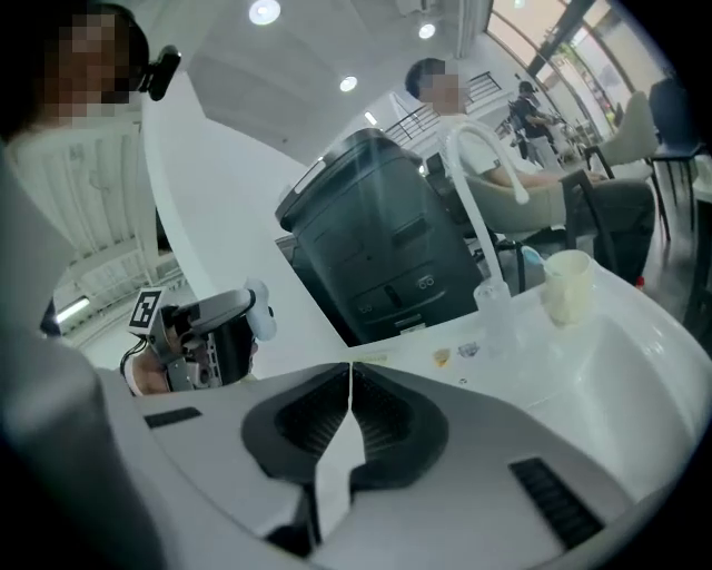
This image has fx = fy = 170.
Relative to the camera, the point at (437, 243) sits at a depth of 46.1 cm.
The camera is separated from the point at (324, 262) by 60.5 cm.
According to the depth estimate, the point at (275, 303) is 42.7 cm from the camera.
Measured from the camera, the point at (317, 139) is 359.7 cm away.
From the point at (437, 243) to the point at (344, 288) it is 35.2 cm.
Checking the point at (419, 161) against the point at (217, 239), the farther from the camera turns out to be the point at (419, 161).
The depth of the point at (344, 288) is 61.8 cm.
